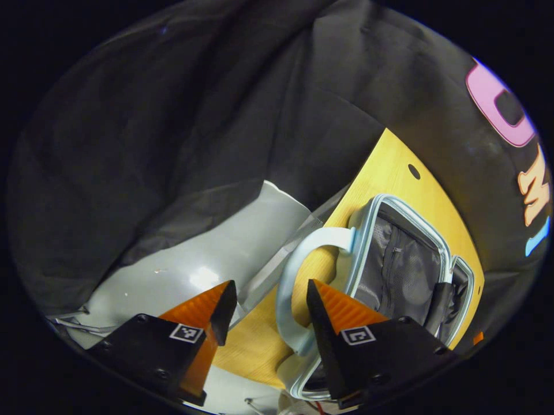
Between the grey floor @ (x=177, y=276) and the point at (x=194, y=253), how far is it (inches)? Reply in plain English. The distance is about 6.3 inches.
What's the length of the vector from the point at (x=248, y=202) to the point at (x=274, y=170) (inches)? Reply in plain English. 9.0 inches
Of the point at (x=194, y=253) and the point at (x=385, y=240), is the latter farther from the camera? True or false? False.
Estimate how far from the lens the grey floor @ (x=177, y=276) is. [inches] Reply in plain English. The grey floor @ (x=177, y=276) sits about 28.0 inches away.
